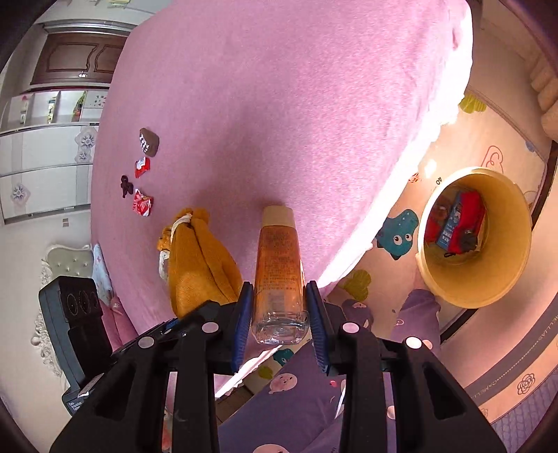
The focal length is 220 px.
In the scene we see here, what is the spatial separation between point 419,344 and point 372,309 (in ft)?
2.371

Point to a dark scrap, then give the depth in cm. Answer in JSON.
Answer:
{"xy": [126, 184], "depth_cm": 53.9}

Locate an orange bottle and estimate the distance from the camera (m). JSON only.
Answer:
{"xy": [279, 265], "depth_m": 0.128}

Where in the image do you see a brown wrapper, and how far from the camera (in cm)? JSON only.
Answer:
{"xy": [149, 141], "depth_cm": 39.0}

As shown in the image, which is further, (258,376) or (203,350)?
(258,376)

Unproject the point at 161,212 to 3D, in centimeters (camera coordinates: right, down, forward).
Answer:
(-25.3, -4.7, 41.7)

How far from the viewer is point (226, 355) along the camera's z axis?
0.067m

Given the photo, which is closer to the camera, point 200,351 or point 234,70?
point 200,351

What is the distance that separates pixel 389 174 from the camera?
0.195 meters

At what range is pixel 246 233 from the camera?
0.257 metres

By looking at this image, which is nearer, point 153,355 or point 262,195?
point 153,355

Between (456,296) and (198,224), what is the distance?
0.491 m

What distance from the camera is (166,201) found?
0.396m

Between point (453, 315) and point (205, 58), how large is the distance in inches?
38.03

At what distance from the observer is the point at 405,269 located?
60.6 centimetres

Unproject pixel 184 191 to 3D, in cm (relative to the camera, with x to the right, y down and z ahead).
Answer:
(-16.2, -7.3, 34.3)

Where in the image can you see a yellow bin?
(478,237)

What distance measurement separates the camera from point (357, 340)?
0.230 feet

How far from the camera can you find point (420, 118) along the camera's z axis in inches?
6.99

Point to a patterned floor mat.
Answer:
(488, 348)

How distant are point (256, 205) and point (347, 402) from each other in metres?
0.216

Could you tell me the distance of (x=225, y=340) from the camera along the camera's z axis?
0.243ft
